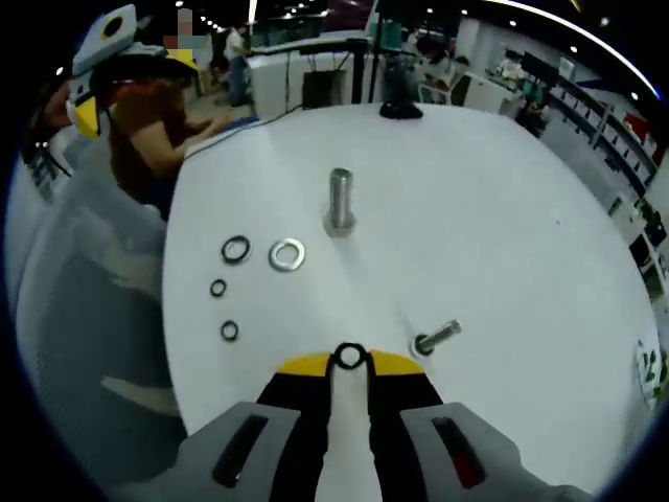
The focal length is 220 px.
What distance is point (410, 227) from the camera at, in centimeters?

That's 22.7 cm.

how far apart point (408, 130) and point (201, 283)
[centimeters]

Around 42.3 cm.

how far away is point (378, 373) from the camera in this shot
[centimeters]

8.1 cm from the camera.

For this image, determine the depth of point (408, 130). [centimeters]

It's about 37.0 cm away.

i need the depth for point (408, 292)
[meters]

Looks like 0.186 m.

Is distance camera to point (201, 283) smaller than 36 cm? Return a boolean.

true

